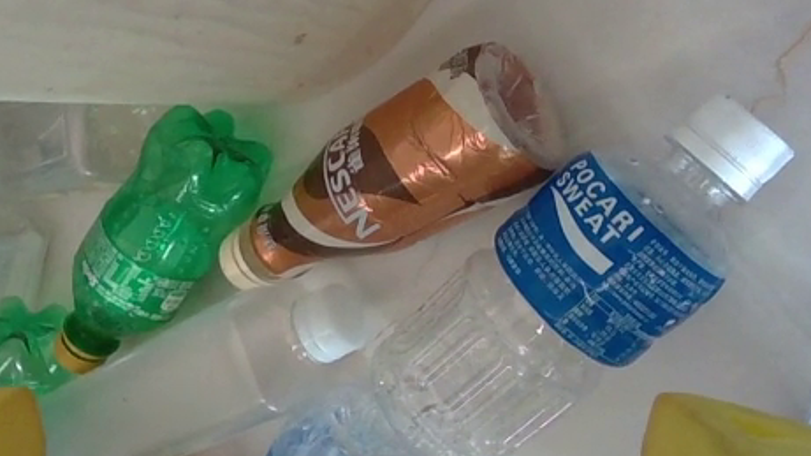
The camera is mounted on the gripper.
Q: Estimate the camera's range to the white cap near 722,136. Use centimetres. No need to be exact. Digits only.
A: 21
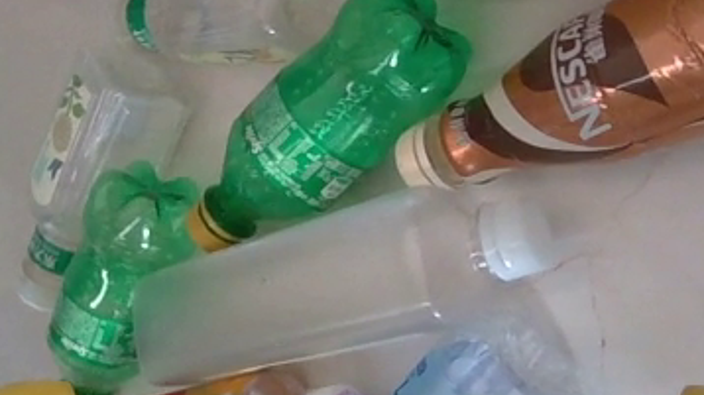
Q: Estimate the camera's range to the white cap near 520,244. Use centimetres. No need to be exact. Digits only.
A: 29
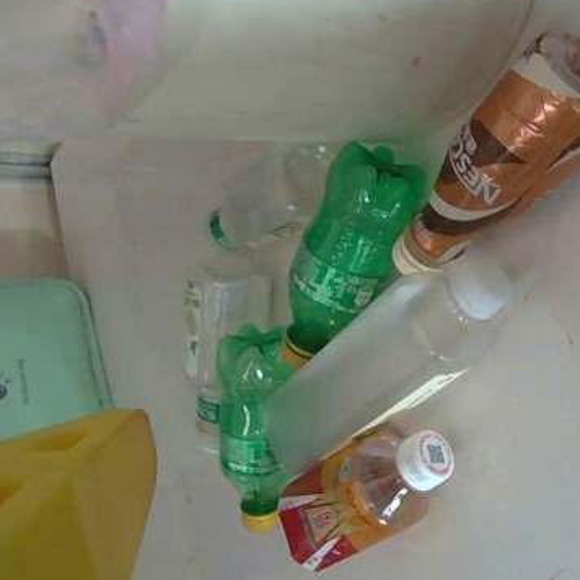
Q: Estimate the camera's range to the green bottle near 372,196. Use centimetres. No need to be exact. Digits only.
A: 38
